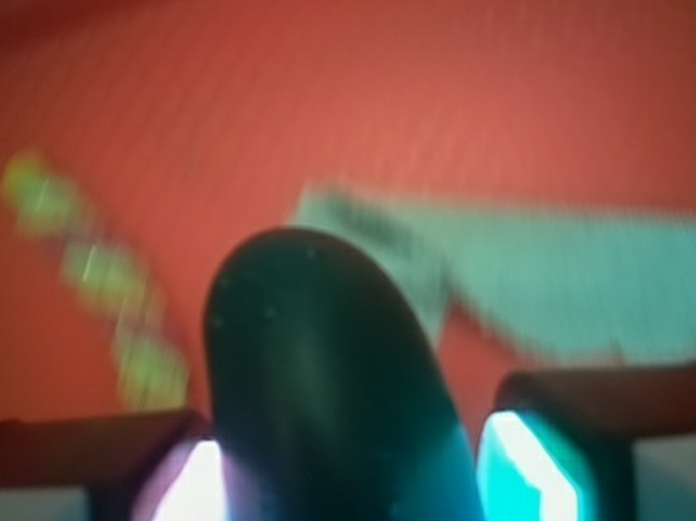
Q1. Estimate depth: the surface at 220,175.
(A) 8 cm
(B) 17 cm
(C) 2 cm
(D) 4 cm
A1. (B)

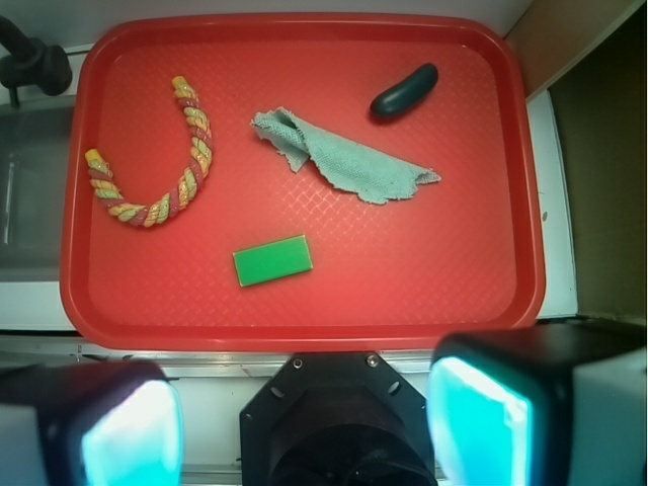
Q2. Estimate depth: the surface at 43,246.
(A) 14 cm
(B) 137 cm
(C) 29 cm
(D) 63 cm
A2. (C)

